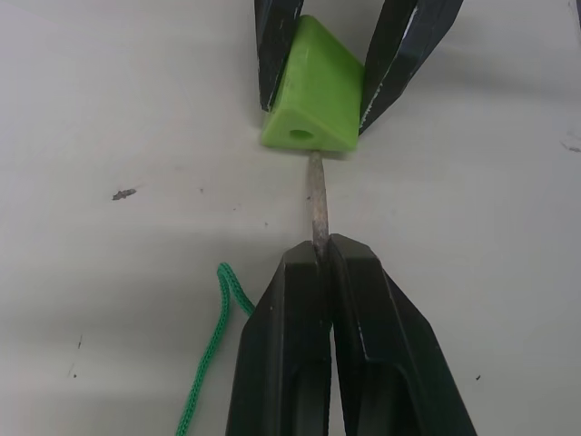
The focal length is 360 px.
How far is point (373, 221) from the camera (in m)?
0.115
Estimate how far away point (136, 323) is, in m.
0.101
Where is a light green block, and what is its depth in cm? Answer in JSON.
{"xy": [313, 115], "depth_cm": 9.9}
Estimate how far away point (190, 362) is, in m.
0.099
